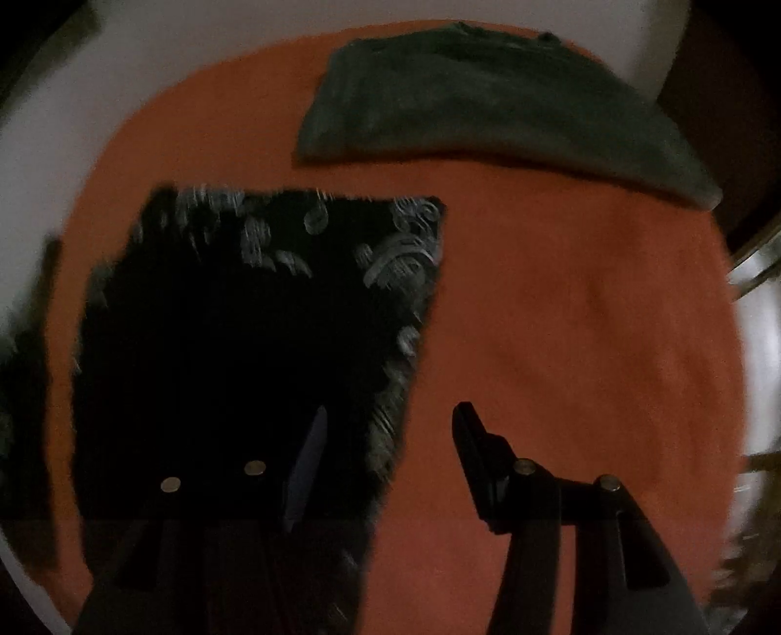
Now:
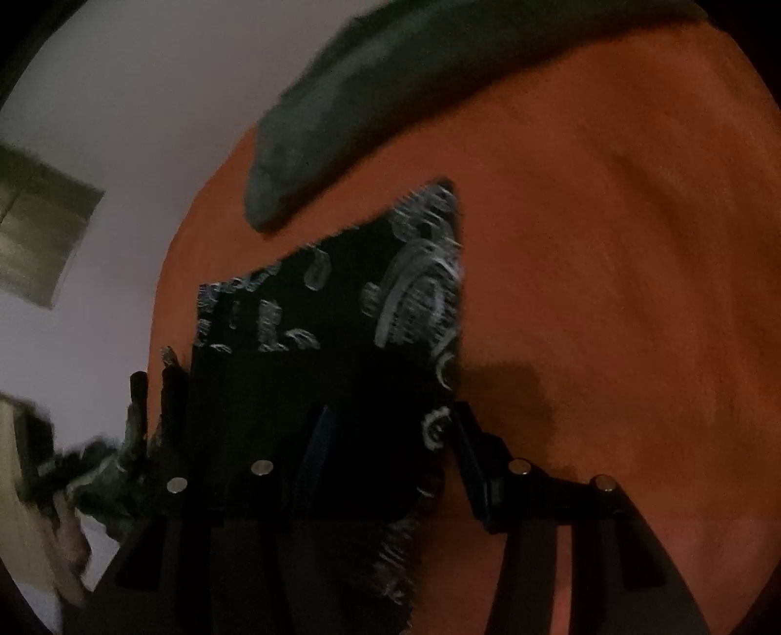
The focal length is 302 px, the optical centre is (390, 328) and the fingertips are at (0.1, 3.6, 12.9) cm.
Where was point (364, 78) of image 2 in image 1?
[464, 106]
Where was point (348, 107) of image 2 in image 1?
[439, 117]
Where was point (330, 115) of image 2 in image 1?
[425, 113]
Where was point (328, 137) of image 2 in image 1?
[416, 129]
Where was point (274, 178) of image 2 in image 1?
[349, 125]
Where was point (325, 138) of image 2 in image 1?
[414, 128]
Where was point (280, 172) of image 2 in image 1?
[359, 125]
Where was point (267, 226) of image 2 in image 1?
[311, 161]
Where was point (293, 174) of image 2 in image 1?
[369, 135]
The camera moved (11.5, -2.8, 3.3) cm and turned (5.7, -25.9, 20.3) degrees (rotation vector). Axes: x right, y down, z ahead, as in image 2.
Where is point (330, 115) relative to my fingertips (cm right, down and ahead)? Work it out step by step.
Same point in image 1: (425, 113)
Lens distortion: significant, but it mostly cancels in the depth
Corrected for the turn = (425, 113) rotated by (-5.7, 25.9, -20.3) degrees = (489, 113)
Parallax in x = 489 - 330 = 159 px
Pixels from centre = 489 - 390 = 99 px
Depth = (focal length × move right - pixels from centre × move ahead) / parallax = (302 × 11.5 - 99 × 3.3) / 159 = (3473 - 326.7) / 159 = 3146.3 / 159 = 19.8 cm
Right of the camera ≈ -4.9 cm
Down from the camera ≈ -17.5 cm
Offset = (right, down, depth) - fingertips = (-4.9, -17.5, 19.8) - (0.1, 3.6, 12.9) = (-5.0, -21.1, 6.9) cm
Between the fingers? no
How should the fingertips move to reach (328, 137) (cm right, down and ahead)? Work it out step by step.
Same point in image 1: (416, 129)
Lens distortion: significant, but it mostly cancels in the depth
Corrected for the turn = (416, 129) rotated by (-5.7, 25.9, -20.3) degrees = (486, 133)
Parallax in x = 486 - 328 = 158 px
Pixels from centre = 486 - 390 = 96 px
Depth = (focal length × move right - pixels from centre × move ahead) / parallax = (302 × 11.5 - 96 × 3.3) / 158 = (3473 - 316.8) / 158 = 3156.2 / 158 = 20.0 cm
Right of the camera ≈ -4.9 cm
Down from the camera ≈ -15.1 cm
Offset = (right, down, depth) - fingertips = (-4.9, -15.1, 20.0) - (0.1, 3.6, 12.9) = (-5.0, -18.7, 7.1) cm
Between the fingers? no
